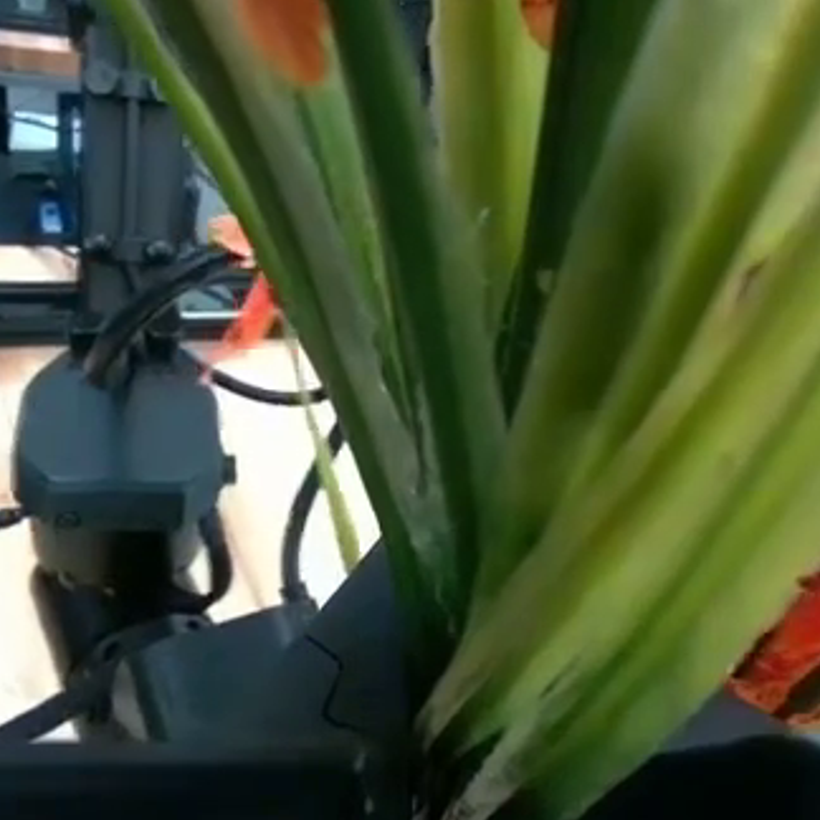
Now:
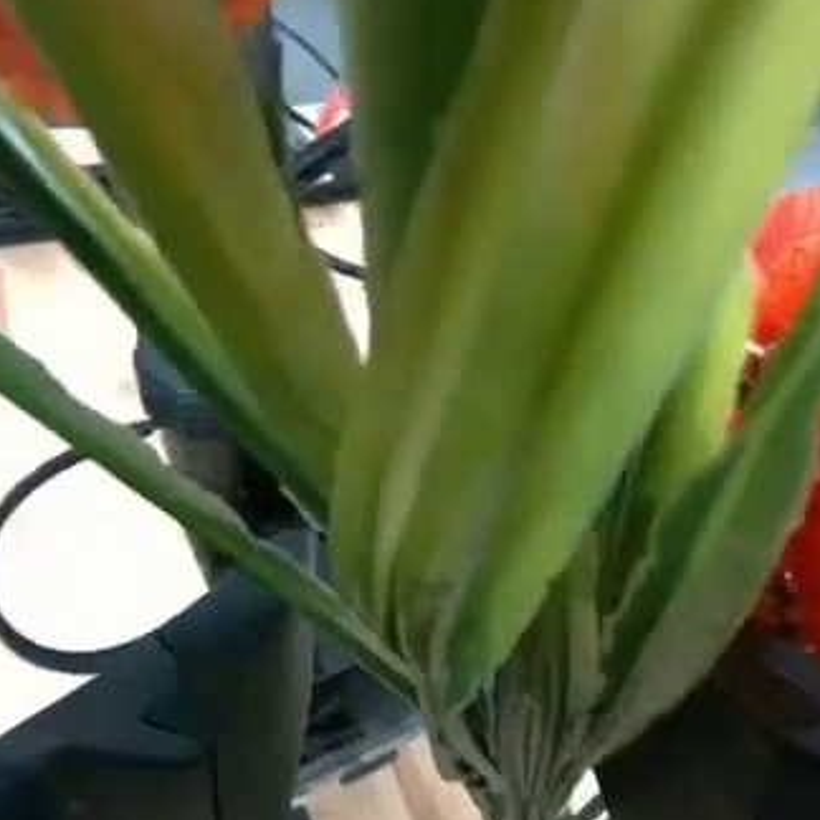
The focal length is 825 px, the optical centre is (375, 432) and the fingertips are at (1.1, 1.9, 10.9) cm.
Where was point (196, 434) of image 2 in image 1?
[64, 522]
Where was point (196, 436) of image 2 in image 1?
[63, 525]
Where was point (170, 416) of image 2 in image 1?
[39, 504]
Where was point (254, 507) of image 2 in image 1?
[124, 602]
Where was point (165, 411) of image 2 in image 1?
[35, 499]
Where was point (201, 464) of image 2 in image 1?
[67, 554]
